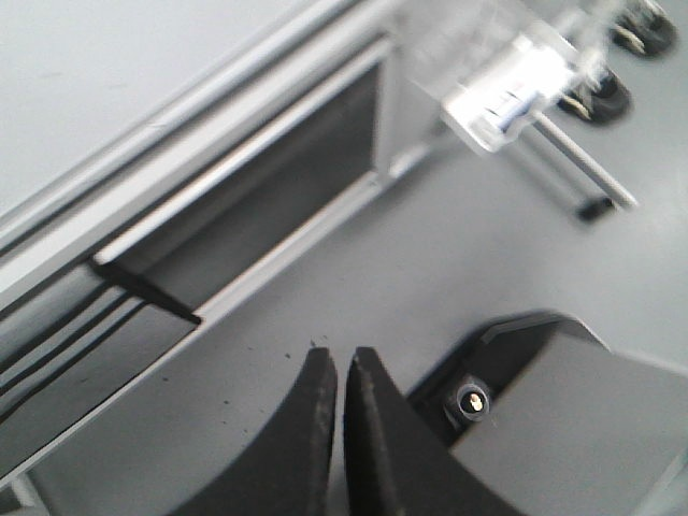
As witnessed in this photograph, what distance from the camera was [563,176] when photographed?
3.835ft

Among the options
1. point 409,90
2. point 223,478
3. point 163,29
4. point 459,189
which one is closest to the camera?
point 223,478

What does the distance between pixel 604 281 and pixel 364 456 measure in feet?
3.763

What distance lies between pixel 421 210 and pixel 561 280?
1.048 ft

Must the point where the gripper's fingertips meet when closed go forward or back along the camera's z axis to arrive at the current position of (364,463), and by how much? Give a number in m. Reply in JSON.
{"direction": "back", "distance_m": 0.032}

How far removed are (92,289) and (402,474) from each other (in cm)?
38.1

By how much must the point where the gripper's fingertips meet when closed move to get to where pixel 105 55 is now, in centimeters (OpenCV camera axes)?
(-10.9, -11.6, 12.9)

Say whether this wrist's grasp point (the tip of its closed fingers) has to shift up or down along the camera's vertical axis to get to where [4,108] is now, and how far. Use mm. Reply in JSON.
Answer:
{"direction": "up", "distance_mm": 88}

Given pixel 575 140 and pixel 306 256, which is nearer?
pixel 306 256

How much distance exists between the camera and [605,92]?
1199 millimetres

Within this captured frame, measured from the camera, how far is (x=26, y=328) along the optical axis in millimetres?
378

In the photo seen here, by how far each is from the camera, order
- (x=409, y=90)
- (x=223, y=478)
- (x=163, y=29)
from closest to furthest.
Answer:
(x=223, y=478), (x=163, y=29), (x=409, y=90)

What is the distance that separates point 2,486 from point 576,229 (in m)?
1.074

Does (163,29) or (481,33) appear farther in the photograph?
(481,33)

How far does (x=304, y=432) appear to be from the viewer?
78 mm

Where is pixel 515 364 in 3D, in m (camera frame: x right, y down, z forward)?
(0.298, 0.224, 0.929)

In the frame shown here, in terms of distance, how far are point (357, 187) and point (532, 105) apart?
0.806 ft

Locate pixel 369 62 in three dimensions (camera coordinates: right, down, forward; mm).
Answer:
(20, -141, 431)

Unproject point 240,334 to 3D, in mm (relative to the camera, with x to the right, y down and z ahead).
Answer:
(-206, 194, 1045)

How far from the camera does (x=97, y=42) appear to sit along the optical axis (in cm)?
23.7

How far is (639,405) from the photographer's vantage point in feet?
2.029

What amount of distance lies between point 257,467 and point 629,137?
1.324 m

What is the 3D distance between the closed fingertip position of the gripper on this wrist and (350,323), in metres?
0.954

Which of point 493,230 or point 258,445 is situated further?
point 493,230

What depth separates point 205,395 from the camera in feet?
3.305

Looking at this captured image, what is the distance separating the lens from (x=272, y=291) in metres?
1.074

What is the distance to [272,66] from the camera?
350mm
